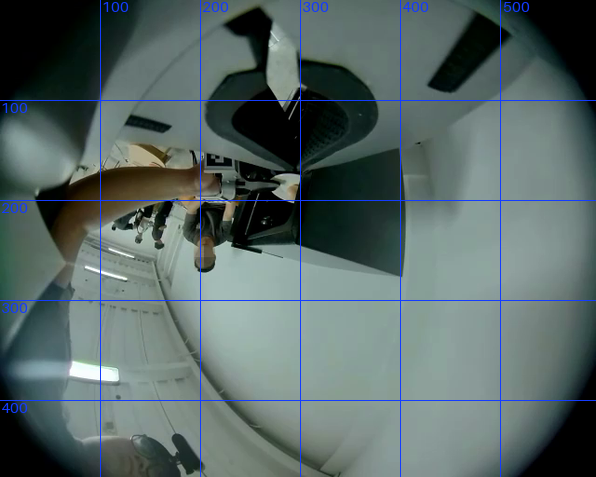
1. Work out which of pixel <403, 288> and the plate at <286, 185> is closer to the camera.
The plate at <286, 185>.
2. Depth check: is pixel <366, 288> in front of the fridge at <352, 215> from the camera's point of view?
No.
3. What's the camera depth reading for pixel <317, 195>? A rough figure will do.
7 in.
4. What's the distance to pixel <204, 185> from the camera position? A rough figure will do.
9 in.
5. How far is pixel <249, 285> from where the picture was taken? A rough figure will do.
51 in.
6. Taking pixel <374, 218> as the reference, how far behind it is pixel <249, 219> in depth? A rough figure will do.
9 in.
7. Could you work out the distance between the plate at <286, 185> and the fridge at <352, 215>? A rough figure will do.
8 in.
